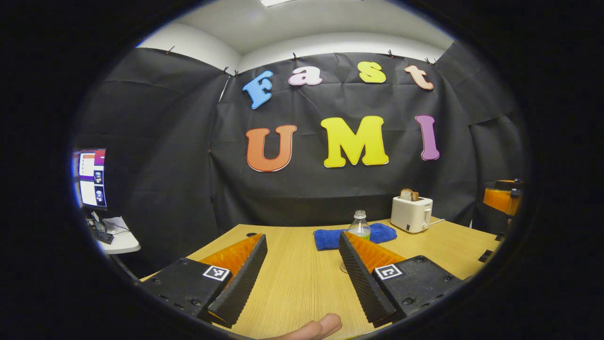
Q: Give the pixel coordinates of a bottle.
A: (359, 225)
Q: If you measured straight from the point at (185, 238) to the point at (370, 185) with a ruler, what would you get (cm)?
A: 99.3
